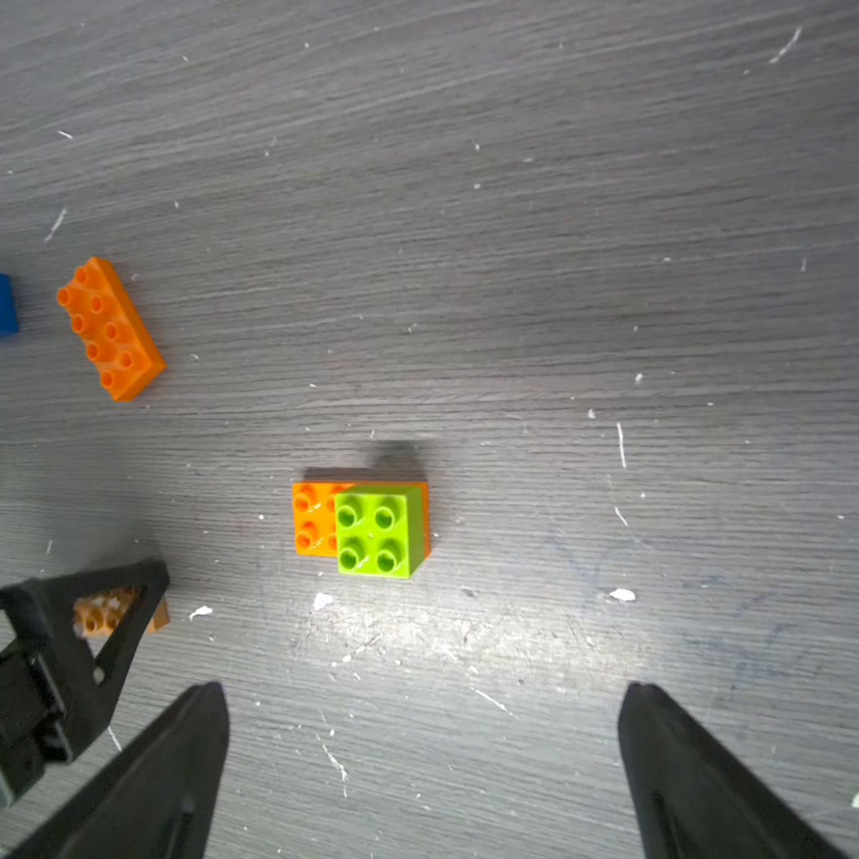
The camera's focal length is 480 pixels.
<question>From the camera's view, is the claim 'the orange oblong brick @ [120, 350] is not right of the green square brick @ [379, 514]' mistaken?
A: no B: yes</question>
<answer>A</answer>
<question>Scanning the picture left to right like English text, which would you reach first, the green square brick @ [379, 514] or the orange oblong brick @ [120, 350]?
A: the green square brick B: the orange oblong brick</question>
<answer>B</answer>
